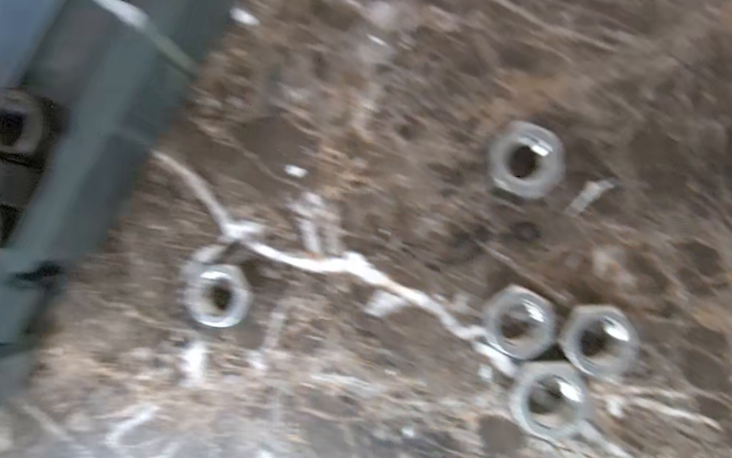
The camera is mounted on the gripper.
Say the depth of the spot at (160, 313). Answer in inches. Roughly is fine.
The z-distance from the camera to the spot at (160, 313) is 8in.
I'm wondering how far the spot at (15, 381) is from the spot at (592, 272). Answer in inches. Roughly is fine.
The distance of the spot at (592, 272) from the spot at (15, 381) is about 8in.
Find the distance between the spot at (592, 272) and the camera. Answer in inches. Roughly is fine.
The z-distance from the camera to the spot at (592, 272) is 8in.
